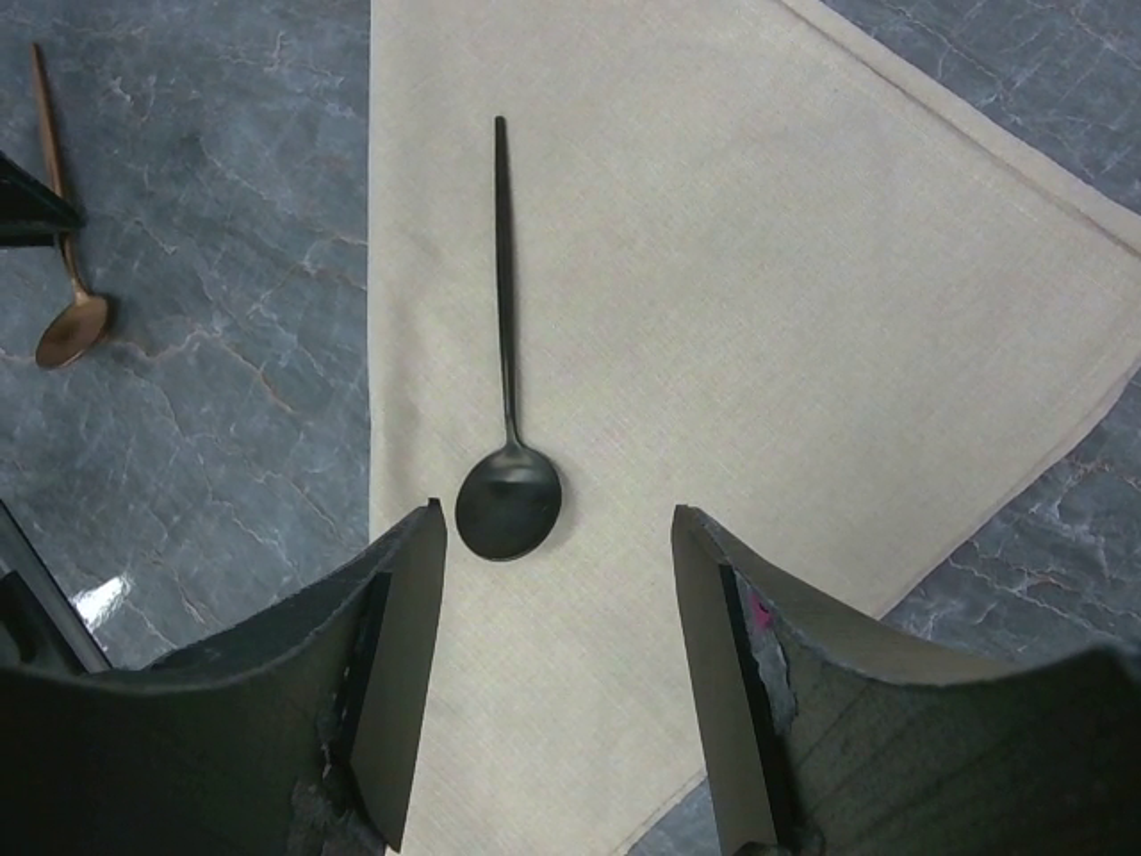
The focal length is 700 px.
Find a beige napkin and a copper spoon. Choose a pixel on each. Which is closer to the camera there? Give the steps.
Beige napkin: pixel (767, 321), depth ≈ 29.7 cm
Copper spoon: pixel (72, 321), depth ≈ 39.4 cm
Compare the depths: 29.7 < 39.4
Closer to the camera: beige napkin
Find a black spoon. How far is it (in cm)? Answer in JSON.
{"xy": [508, 357], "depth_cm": 32.5}
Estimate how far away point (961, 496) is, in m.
0.27
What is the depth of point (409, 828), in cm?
33.0
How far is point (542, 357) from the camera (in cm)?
32.3
